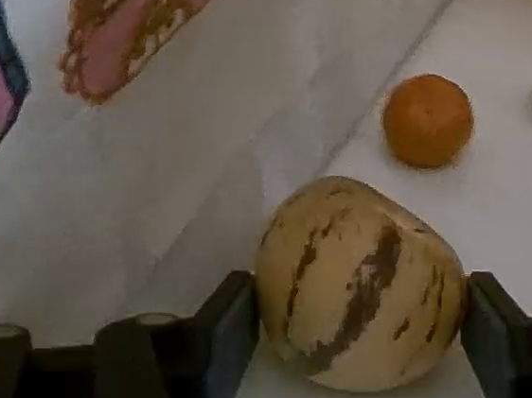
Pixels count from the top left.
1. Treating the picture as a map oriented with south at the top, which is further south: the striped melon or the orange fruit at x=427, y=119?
The orange fruit.
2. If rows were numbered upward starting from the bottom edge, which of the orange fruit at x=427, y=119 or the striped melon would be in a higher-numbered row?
The orange fruit.
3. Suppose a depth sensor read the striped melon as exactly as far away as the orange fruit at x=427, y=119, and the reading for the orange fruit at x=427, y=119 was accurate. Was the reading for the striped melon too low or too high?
Too high.
